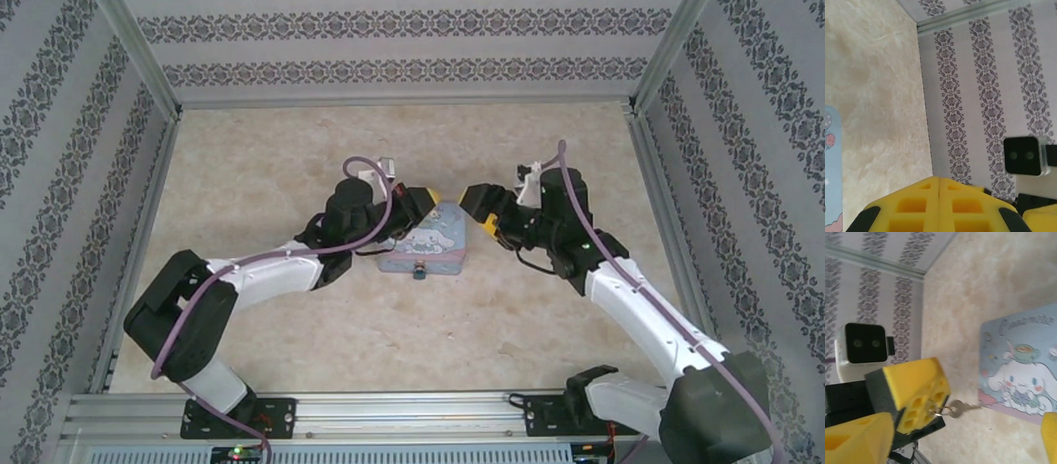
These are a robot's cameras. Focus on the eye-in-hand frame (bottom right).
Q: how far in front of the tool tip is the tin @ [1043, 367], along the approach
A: roughly 10.3 cm
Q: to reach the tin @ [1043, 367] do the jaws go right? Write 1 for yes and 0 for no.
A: 1
